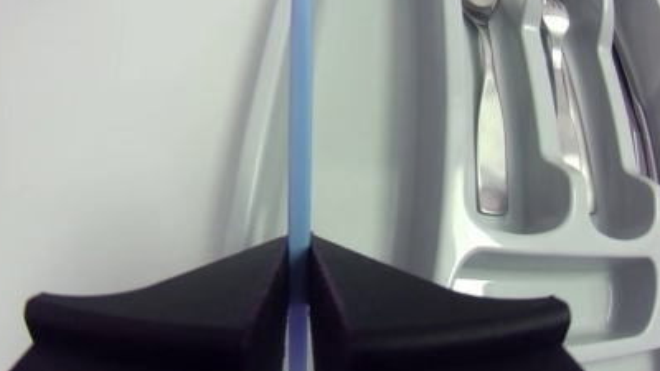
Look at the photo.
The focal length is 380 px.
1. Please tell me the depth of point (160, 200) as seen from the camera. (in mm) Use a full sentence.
The z-distance from the camera to point (160, 200) is 191 mm.
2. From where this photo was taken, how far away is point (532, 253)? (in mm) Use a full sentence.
The depth of point (532, 253) is 140 mm.
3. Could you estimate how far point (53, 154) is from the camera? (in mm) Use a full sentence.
Seen from the camera, point (53, 154) lies at a depth of 197 mm.
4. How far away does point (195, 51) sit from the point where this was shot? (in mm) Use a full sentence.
The range from the camera to point (195, 51) is 219 mm.
